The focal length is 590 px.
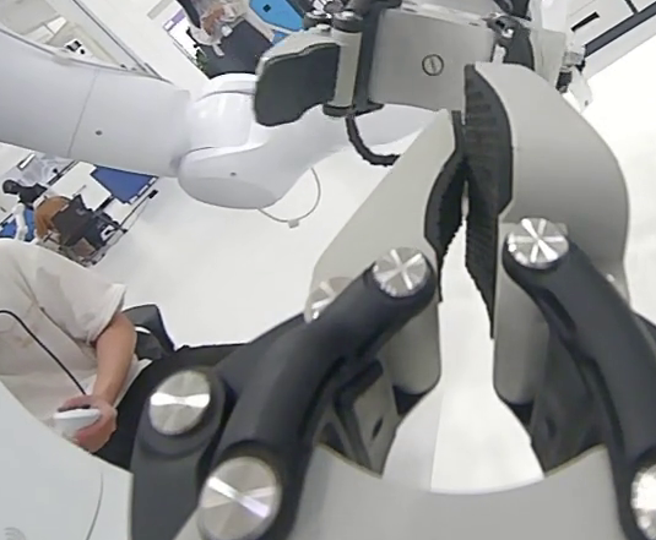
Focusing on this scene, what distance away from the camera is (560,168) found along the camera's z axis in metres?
0.09

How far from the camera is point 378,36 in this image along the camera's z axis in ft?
0.69

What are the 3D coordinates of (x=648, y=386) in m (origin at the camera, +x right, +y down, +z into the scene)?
(0.037, 0.014, 0.067)

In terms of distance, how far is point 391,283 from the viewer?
86 mm

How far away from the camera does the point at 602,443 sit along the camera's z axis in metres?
0.07

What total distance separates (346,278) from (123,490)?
1.448 feet

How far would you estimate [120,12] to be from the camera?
15.764 feet

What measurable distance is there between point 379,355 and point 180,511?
0.099 feet

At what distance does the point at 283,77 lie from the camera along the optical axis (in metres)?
0.21

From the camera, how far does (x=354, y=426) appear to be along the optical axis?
8.9 centimetres

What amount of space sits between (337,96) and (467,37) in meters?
0.06

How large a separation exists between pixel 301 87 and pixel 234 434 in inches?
6.33

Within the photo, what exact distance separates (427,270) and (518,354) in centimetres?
2.1

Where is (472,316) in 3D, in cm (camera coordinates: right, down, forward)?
(12.2, 4.0, 49.4)

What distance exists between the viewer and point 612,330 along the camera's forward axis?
72mm

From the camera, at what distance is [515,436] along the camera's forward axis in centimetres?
38.5

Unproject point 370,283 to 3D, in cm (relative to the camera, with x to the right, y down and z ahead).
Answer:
(0.7, 0.2, 8.7)
